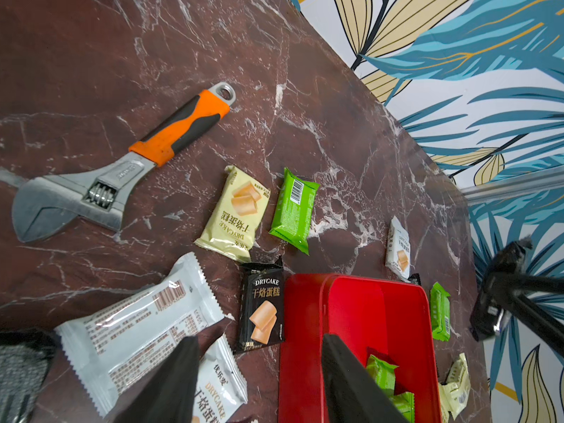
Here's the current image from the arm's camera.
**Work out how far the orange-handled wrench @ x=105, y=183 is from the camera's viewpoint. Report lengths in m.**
0.153

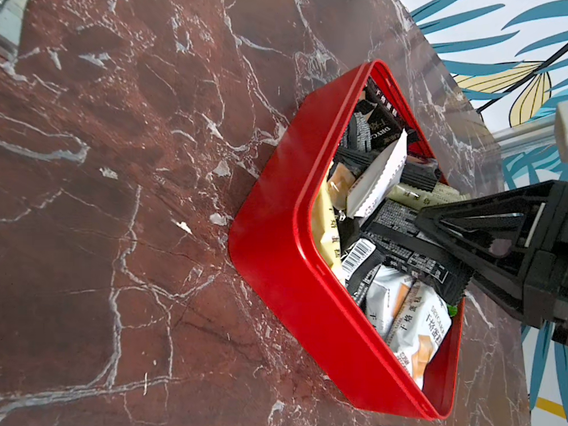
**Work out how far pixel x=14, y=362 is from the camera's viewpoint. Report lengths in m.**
0.134

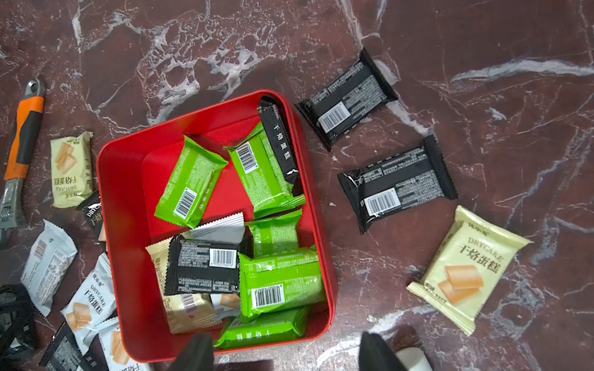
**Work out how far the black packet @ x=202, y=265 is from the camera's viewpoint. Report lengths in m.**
0.258

